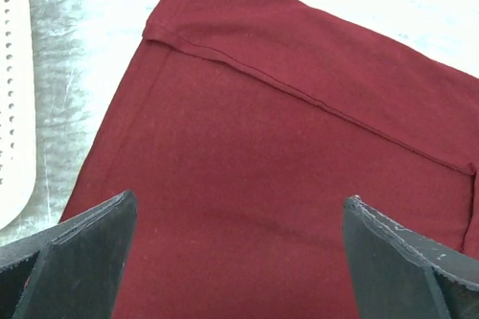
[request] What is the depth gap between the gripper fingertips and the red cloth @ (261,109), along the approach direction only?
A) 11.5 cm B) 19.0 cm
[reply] B
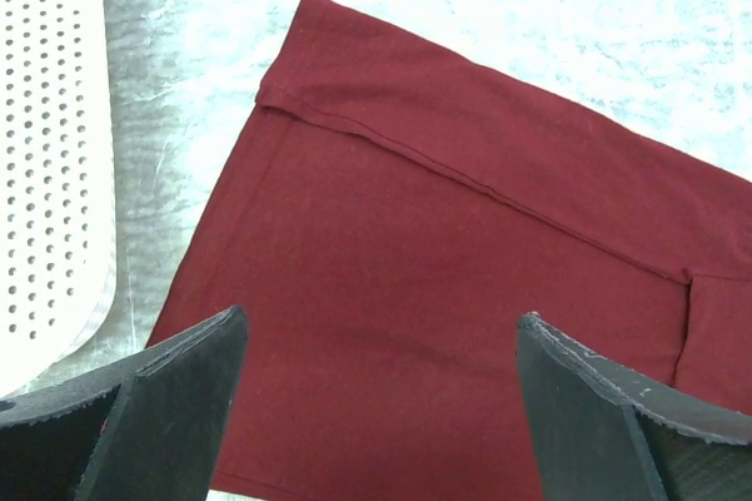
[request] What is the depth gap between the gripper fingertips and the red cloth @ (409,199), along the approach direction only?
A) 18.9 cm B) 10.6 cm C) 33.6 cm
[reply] A
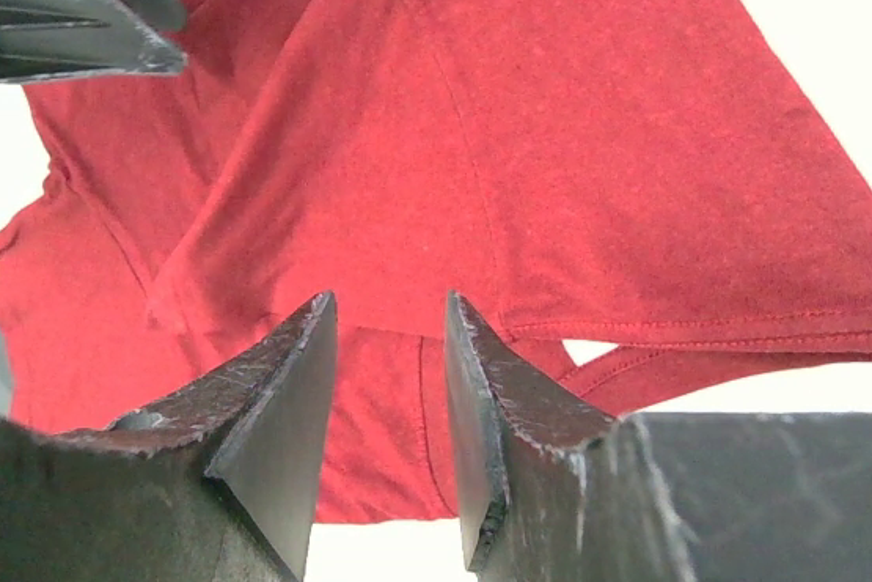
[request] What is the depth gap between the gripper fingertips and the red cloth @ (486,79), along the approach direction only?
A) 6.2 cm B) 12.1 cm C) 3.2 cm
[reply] B
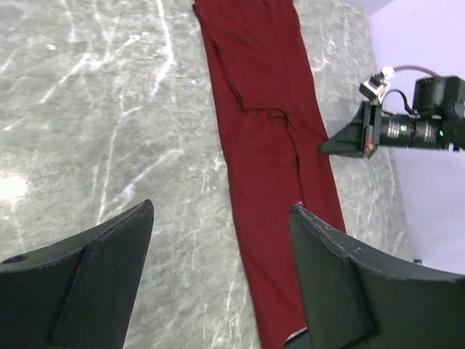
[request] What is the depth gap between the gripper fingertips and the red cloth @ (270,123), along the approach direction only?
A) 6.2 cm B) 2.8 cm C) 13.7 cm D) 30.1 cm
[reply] D
